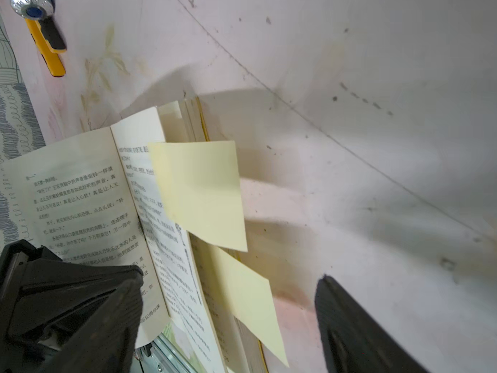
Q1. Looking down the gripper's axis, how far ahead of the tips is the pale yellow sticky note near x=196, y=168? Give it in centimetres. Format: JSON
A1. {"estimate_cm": 5.0}

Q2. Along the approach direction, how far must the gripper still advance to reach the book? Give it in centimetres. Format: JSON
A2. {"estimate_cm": 13.4}

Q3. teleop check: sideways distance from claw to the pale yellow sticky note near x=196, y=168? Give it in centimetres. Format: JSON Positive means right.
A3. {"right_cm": -1.6}

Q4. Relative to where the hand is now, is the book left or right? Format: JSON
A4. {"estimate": "left"}

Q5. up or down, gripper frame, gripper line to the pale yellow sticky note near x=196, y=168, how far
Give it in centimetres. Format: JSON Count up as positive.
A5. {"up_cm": 2.3}

